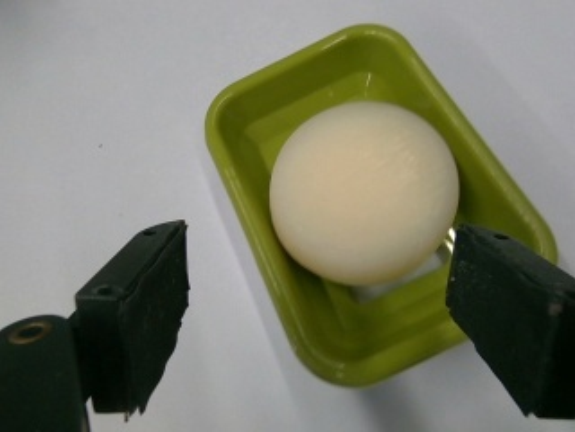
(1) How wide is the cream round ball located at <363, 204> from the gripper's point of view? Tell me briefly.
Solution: It's about 6.5 cm across.
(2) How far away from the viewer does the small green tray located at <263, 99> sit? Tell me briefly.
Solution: It's about 17.3 cm away.
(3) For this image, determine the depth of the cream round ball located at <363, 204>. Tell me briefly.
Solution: Close to 13.0 cm.
